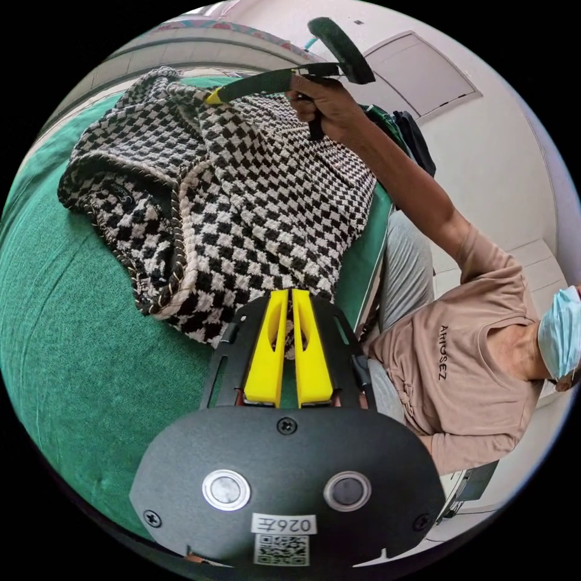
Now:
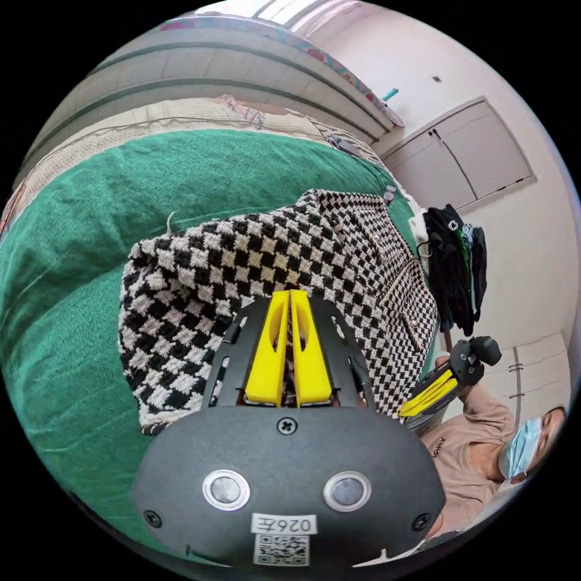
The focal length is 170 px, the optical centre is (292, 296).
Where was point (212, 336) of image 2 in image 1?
[120, 144]
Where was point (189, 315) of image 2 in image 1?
[109, 138]
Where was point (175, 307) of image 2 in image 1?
[103, 136]
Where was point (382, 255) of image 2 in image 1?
[277, 113]
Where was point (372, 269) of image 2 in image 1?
[266, 120]
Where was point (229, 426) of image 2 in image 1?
on the gripper
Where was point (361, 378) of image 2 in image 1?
on the gripper
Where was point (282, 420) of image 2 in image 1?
on the gripper
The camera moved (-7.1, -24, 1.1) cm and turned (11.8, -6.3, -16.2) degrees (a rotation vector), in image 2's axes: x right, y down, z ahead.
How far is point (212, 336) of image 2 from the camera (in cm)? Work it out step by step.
Match in image 1: (120, 144)
Lens distortion: too large to triangulate
Depth by eye ≈ 13.0 cm
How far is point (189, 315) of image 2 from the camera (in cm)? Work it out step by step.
Match in image 1: (109, 138)
Lens distortion: too large to triangulate
Depth by eye ≈ 11.9 cm
